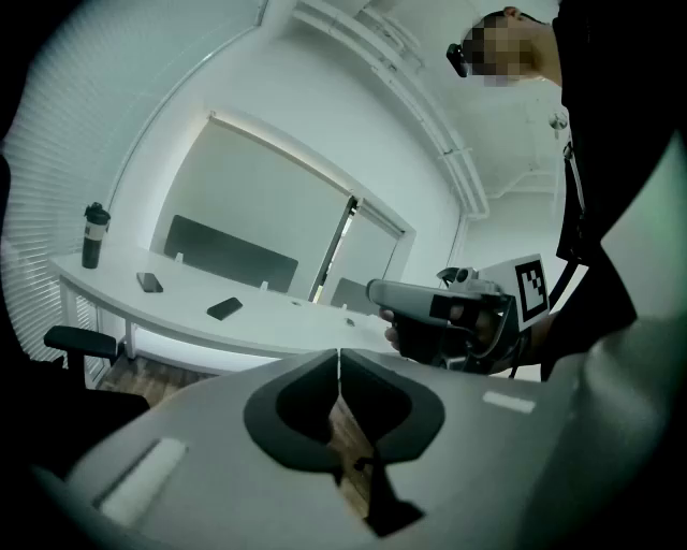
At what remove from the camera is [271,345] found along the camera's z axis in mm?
471

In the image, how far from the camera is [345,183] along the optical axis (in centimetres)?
130.2

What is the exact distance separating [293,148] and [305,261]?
873 millimetres

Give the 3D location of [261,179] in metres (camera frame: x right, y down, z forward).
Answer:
(-0.560, -0.656, 0.966)

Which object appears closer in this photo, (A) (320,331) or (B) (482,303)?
(B) (482,303)

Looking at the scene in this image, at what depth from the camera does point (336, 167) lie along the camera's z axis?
3.666 ft

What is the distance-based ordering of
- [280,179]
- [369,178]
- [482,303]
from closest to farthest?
[482,303]
[280,179]
[369,178]

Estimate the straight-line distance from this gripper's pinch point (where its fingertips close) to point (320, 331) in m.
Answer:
0.67

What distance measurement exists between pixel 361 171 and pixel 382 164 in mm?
304

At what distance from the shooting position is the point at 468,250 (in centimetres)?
251.4

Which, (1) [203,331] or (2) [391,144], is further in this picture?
(2) [391,144]

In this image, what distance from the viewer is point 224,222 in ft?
2.98

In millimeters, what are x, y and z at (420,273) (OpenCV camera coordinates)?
(1031, -11, 2018)

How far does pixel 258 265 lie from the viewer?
91.3 cm

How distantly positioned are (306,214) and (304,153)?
18.51 inches

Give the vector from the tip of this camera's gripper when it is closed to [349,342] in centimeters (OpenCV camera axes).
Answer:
(2.7, 27.2, 63.2)

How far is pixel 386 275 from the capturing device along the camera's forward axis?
192.5cm

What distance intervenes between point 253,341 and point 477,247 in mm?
3387

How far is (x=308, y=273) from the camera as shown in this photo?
1318 mm

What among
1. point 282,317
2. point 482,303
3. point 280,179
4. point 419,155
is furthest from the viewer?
point 419,155

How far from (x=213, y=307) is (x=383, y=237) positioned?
171.9 centimetres

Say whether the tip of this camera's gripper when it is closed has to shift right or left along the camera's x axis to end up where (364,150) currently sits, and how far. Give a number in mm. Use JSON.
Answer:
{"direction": "right", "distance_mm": 186}

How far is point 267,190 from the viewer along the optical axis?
1.01 metres

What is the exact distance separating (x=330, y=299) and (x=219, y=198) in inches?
48.99

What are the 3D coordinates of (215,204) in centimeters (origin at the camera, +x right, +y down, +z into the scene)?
(-82.2, -45.2, 84.7)

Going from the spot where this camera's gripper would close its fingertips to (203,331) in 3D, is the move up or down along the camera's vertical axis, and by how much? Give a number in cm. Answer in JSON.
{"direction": "down", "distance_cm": 10.7}
